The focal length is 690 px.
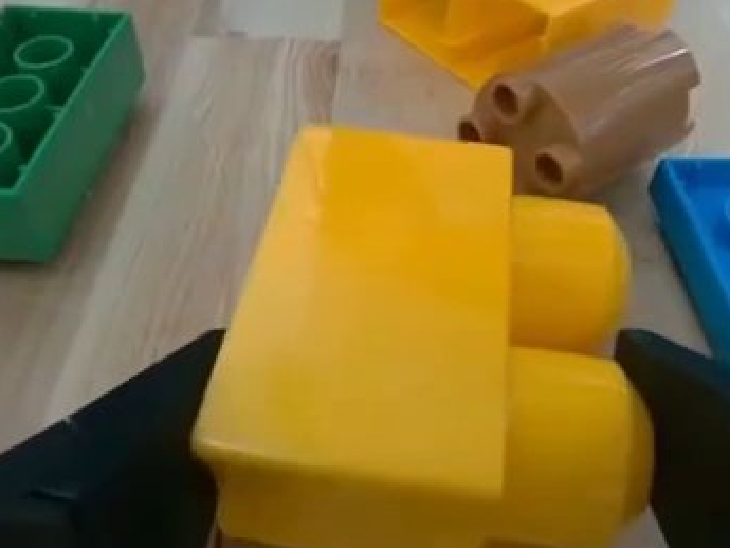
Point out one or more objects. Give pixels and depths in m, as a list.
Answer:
- yellow block [409,364]: 0.090 m
- green brick [7,132]: 0.134 m

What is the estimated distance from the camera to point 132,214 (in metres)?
0.151

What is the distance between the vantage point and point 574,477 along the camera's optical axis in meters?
0.088

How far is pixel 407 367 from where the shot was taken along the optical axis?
9.0 centimetres

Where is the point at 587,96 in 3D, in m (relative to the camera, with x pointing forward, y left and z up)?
(0.134, -0.044, 0.035)

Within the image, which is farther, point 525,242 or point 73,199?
point 73,199

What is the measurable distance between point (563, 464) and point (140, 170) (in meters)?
0.117

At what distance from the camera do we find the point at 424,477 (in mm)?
81

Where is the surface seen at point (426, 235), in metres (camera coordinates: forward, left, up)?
(0.104, -0.009, 0.006)

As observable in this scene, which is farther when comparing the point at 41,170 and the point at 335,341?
the point at 41,170

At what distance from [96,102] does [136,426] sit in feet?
0.332

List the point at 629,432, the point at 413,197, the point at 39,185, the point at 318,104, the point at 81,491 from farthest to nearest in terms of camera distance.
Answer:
1. the point at 318,104
2. the point at 39,185
3. the point at 413,197
4. the point at 629,432
5. the point at 81,491

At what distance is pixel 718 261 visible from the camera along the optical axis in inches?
5.05

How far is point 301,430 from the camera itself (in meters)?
0.084

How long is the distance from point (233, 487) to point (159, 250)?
0.231ft

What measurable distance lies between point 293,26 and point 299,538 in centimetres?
15.3

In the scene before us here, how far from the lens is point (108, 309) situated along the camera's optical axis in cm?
13.4

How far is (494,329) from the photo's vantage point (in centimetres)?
9.4
